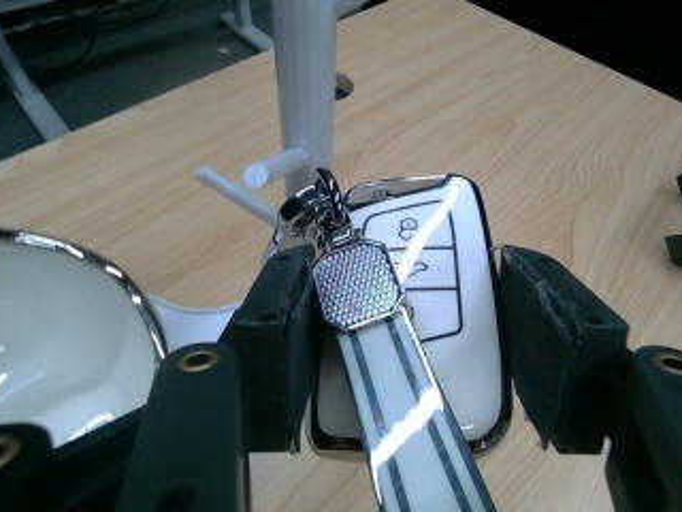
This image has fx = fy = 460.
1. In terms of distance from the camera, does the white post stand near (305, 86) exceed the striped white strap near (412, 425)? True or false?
True.
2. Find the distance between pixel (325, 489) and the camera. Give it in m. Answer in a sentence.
In this image, the depth of pixel (325, 489) is roughly 0.230 metres.
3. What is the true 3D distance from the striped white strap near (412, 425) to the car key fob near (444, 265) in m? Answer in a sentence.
The striped white strap near (412, 425) and the car key fob near (444, 265) sit about 0.044 metres from each other.
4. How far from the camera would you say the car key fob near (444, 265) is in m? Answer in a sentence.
The z-distance from the camera to the car key fob near (444, 265) is 0.105 metres.
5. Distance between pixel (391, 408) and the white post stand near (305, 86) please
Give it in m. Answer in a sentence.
Going straight from pixel (391, 408) to the white post stand near (305, 86) covers 0.114 metres.
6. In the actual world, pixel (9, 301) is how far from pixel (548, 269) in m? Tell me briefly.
The distance separating pixel (9, 301) and pixel (548, 269) is roughly 0.232 metres.
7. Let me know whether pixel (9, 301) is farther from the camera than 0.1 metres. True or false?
True.
